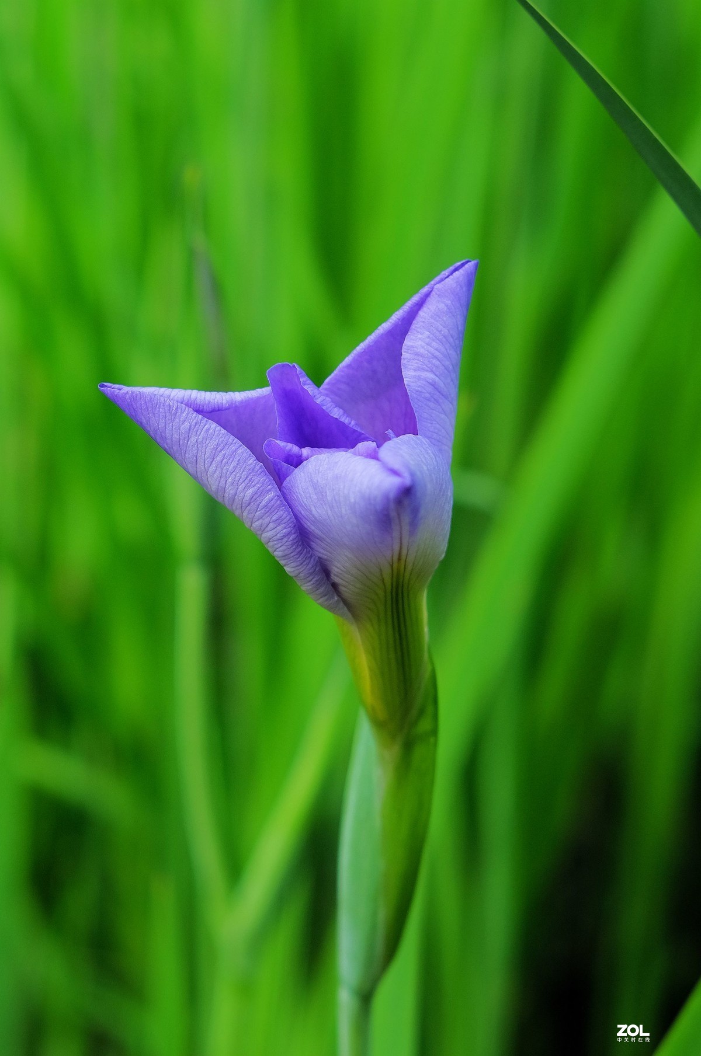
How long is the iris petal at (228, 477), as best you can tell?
4.2 centimeters
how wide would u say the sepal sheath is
1.2 centimeters
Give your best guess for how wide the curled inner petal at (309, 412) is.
0.8 centimeters
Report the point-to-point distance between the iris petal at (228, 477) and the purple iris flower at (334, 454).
1.4 centimeters
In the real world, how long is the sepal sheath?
5.8 centimeters
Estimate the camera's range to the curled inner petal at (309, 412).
21.4 centimeters
